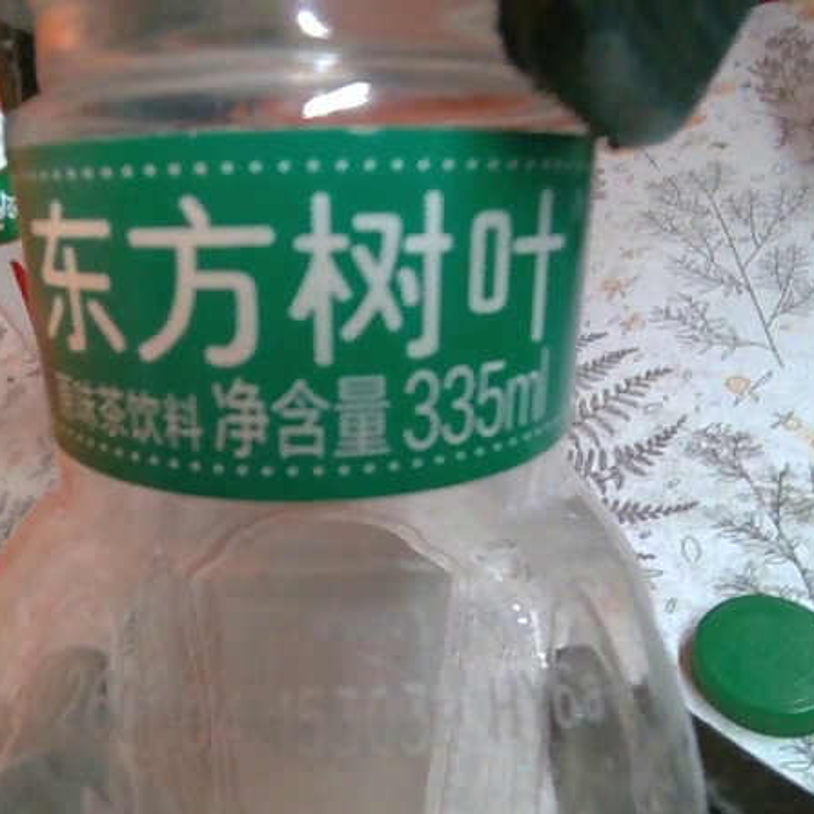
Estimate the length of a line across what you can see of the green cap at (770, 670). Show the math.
Physical size ~ 4.0 cm
Edges: (760, 732), (783, 599)
Apparent size = sqrt((783 - 760)**2 + (732 - 599)**2) = 135 px
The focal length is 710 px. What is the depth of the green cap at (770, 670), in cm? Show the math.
Depth = focal length * physical size / apparent size = 710 * 4.0 / 135 = 21.0 cm
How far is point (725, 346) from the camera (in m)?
0.300
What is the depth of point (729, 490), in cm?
25.5
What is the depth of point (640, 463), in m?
0.275
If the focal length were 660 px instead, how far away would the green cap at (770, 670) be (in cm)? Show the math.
Depth = focal length * physical size / apparent size = 660 * 4.0 / 135 = 19.6 cm
